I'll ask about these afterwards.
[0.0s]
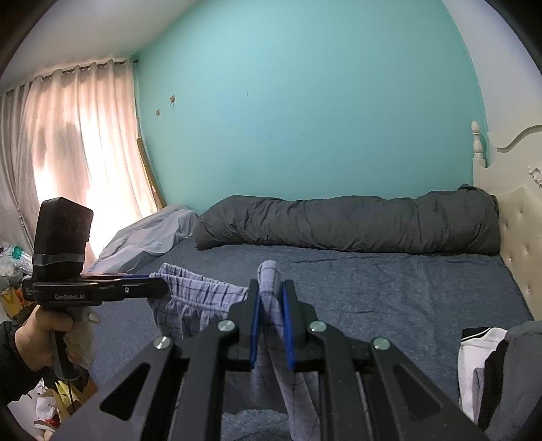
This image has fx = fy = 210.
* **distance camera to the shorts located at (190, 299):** 17.0 centimetres
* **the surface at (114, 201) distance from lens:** 152.1 centimetres
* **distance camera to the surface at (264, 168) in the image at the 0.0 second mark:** 132.0 centimetres
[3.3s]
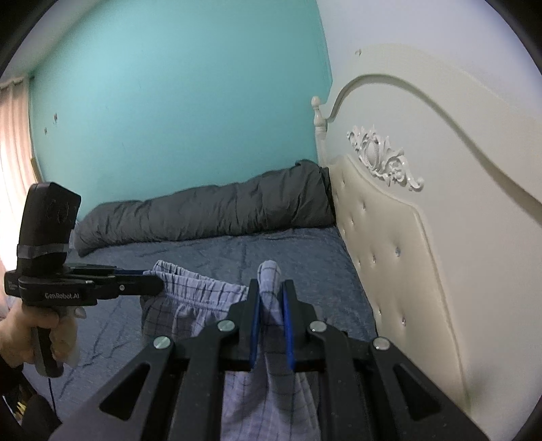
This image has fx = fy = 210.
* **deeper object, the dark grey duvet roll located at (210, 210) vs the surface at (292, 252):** the dark grey duvet roll located at (210, 210)
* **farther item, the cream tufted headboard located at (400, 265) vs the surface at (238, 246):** the surface at (238, 246)
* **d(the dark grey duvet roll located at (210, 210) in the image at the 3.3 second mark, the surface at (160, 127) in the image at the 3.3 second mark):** 65.5 centimetres
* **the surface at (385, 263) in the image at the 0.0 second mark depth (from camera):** 76.9 centimetres
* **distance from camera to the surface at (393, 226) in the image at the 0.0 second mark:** 79.7 centimetres
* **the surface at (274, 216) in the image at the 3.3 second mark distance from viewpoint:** 86.6 centimetres
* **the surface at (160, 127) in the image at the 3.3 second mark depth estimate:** 101.3 centimetres
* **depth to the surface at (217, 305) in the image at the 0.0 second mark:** 16.0 centimetres
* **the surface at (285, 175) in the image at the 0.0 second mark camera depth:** 127.6 centimetres
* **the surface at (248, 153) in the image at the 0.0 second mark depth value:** 132.2 centimetres
